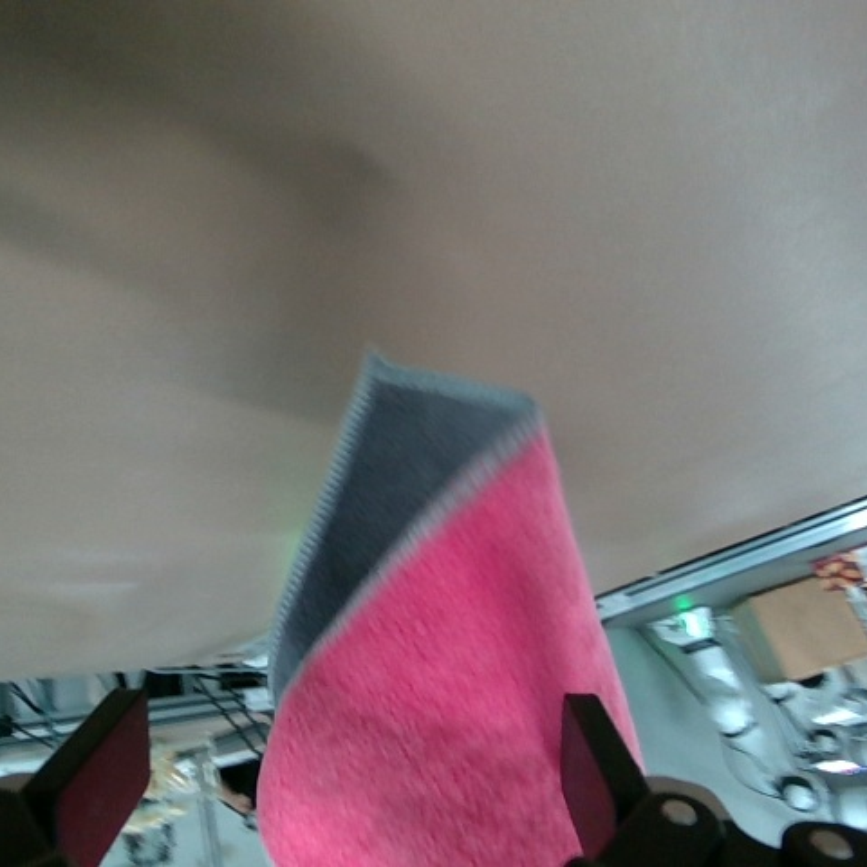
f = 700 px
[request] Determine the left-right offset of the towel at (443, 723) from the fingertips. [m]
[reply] 0.021 m right to line up with the towel at (443, 723).
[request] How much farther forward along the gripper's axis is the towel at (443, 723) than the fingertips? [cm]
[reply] Something like 1.4 cm.
